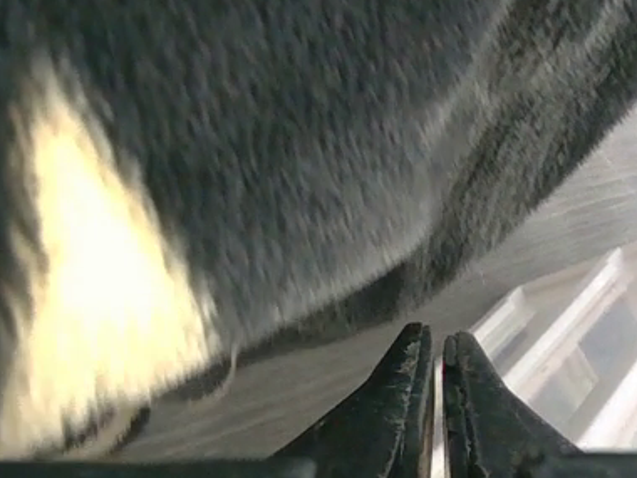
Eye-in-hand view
<question>Say which is nearer to the lens: the point at x=587, y=135 or the point at x=471, y=411.</question>
<answer>It looks like the point at x=471, y=411 is nearer.</answer>
<question>the depth at the point at x=550, y=240 in cm?</question>
<answer>Looks like 40.9 centimetres.</answer>
<question>What's the depth of the point at x=401, y=222 in this frame in cm?</question>
<answer>Estimated at 11.1 centimetres.</answer>
<question>Give me the depth of the point at x=508, y=59. I need it in cm.</question>
<answer>The depth is 11.1 centimetres.</answer>
<question>How far is the point at x=622, y=175 from me, looking through this camera in cm?</question>
<answer>The camera is 47.5 centimetres from the point at x=622, y=175.</answer>
<question>I need to know if the point at x=587, y=180 is closer than 60 centimetres to the camera.</question>
<answer>Yes.</answer>
<question>The point at x=622, y=175 is how far from the point at x=401, y=222 in cm?</question>
<answer>Straight line: 41.5 centimetres.</answer>
